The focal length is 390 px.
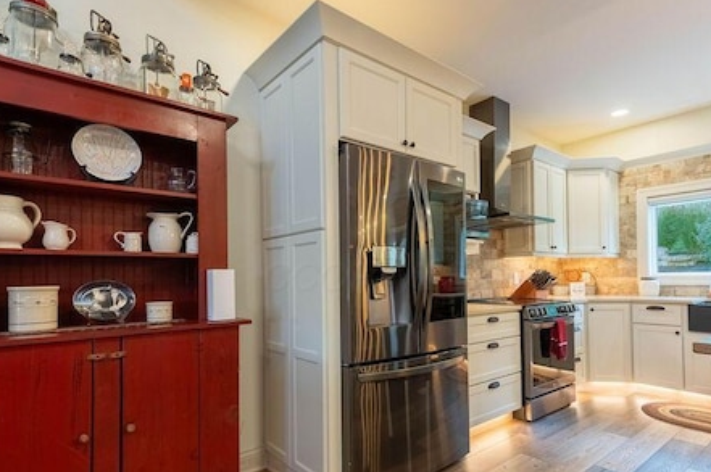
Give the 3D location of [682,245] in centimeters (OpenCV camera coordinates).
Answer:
(355, 12, 409)

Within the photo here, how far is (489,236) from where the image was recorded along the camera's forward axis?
3847 mm

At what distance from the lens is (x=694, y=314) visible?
3372mm

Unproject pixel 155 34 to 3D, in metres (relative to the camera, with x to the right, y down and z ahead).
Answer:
(-1.08, -1.08, 2.27)

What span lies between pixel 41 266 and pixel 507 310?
9.40 ft

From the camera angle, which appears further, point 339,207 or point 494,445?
point 494,445

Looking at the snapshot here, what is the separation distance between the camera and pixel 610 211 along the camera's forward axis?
169 inches

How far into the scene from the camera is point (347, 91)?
2.07 m

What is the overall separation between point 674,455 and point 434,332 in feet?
5.84

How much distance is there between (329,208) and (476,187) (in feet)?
6.75

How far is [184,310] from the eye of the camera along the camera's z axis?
2.09 metres

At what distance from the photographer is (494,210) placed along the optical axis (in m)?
3.62

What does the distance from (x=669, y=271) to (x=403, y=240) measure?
3.80 m

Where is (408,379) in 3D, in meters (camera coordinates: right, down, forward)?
(0.30, 0.80, 2.05)

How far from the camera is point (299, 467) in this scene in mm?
1987

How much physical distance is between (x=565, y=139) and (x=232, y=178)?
14.2 ft

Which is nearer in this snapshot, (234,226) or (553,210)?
(234,226)

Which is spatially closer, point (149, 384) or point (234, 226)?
point (149, 384)

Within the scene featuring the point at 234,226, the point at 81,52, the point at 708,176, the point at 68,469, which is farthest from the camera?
the point at 708,176

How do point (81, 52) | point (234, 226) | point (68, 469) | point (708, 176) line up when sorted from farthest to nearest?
point (708, 176), point (234, 226), point (81, 52), point (68, 469)

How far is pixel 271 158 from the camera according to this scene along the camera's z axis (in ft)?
7.89

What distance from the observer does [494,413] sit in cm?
273

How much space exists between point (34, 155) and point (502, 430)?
330 cm
